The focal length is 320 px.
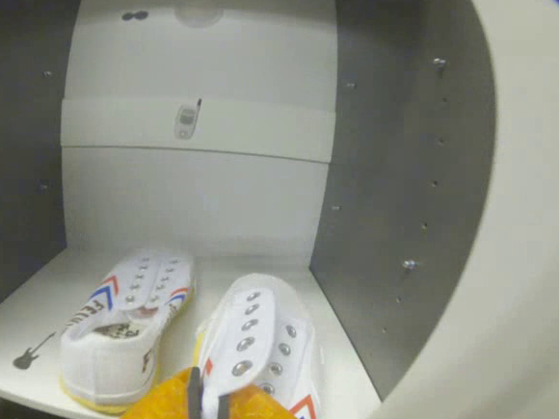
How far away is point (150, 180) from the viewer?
0.371 metres

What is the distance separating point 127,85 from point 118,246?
0.249m

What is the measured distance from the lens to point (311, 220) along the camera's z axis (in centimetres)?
42.2

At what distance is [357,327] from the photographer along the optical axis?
0.261 metres

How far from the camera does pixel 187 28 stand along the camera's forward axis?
1.089ft

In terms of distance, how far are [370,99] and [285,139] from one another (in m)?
0.132

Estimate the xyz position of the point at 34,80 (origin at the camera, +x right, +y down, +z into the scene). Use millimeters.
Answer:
(-252, -178, 242)

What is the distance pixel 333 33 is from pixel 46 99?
37.5cm

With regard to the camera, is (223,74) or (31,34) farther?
(223,74)

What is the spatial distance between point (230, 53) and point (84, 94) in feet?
0.640

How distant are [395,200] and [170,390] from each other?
0.212m

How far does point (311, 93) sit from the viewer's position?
14.90 inches

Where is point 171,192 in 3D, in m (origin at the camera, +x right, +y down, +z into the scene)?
(-0.135, -0.027, 0.381)

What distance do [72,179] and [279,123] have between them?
27.9cm

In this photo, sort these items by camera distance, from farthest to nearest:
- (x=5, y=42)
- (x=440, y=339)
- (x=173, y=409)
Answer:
1. (x=5, y=42)
2. (x=440, y=339)
3. (x=173, y=409)

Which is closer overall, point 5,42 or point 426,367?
point 426,367

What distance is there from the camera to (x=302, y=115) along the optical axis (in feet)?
1.253

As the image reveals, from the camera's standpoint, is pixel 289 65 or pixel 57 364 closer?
pixel 57 364

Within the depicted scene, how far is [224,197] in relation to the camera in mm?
394

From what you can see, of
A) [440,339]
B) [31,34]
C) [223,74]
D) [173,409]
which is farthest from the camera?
[223,74]

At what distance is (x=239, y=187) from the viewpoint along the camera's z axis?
39.4 cm

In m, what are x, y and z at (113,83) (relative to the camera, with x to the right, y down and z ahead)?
(-0.196, -0.192, 0.330)

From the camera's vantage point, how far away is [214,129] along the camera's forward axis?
37.0 centimetres
